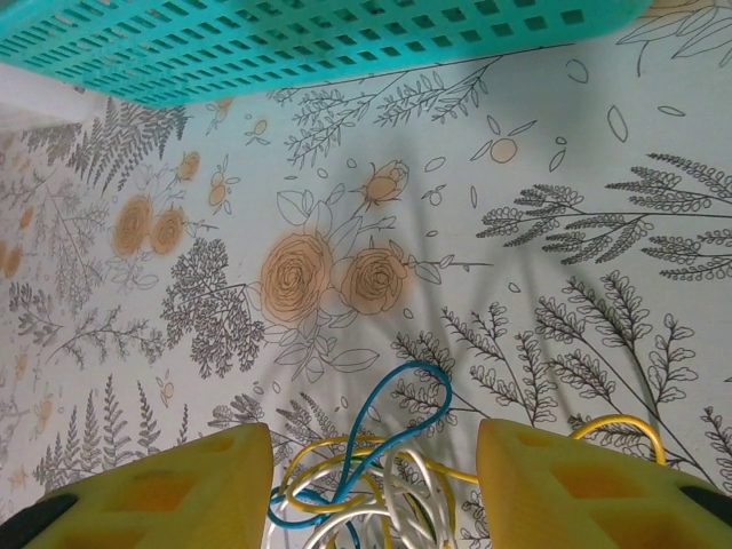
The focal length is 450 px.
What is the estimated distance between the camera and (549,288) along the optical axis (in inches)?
5.29

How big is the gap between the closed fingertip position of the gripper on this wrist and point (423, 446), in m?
0.06

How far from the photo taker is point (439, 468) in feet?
0.45

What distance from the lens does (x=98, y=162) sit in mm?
325

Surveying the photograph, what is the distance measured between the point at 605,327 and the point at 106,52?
0.22 m

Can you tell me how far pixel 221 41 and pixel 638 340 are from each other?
0.18 m

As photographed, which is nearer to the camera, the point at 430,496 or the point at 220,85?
the point at 430,496

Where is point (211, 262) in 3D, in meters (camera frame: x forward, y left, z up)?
(0.225, 0.080, 0.006)

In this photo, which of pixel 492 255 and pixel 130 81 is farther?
pixel 130 81

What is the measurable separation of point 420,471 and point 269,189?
142 millimetres

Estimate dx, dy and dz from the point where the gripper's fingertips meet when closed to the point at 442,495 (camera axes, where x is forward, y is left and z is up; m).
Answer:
(0.041, -0.021, -0.032)

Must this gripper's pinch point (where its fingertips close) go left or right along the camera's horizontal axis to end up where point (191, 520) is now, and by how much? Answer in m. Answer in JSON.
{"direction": "left", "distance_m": 0.025}

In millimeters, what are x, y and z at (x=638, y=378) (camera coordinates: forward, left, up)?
(117, -71, -27)

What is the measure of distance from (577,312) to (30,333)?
1.186 feet

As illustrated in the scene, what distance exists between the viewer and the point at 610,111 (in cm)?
13.7

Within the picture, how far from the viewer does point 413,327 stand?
0.16m

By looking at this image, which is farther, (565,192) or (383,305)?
(383,305)

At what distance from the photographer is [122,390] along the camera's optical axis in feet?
0.79

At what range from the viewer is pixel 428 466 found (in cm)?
13.8

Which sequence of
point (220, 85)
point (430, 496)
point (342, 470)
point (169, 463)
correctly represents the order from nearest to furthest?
point (169, 463) → point (430, 496) → point (342, 470) → point (220, 85)

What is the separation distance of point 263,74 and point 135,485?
18.1 centimetres

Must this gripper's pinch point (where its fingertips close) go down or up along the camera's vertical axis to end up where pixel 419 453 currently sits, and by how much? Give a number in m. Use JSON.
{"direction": "down", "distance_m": 0.021}

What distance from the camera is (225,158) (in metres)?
0.24

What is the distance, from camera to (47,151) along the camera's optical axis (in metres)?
0.39

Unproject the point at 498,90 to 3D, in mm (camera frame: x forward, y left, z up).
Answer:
(160, -46, 66)

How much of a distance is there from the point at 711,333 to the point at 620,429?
3.3 cm

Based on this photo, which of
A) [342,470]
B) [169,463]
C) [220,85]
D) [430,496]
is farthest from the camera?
[220,85]
